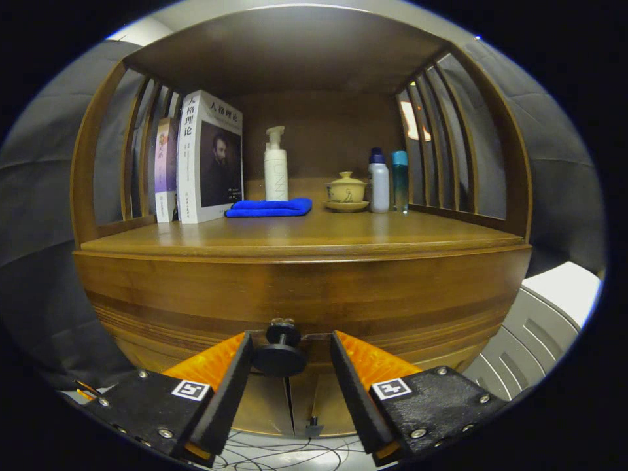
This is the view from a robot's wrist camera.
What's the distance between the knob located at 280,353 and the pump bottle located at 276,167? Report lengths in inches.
The direct distance between the knob located at 280,353 and the pump bottle located at 276,167 works out to 14.0 inches.
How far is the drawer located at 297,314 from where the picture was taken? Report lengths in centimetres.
The camera is separated from the drawer located at 297,314 by 14.9 centimetres.
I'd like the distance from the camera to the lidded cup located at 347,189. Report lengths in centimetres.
The camera sees the lidded cup located at 347,189 at a depth of 36.8 centimetres.
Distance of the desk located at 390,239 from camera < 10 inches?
Yes.
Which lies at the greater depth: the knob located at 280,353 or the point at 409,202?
Between the knob located at 280,353 and the point at 409,202, the more distant from the lens is the point at 409,202.
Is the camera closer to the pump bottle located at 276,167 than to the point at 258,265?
No.
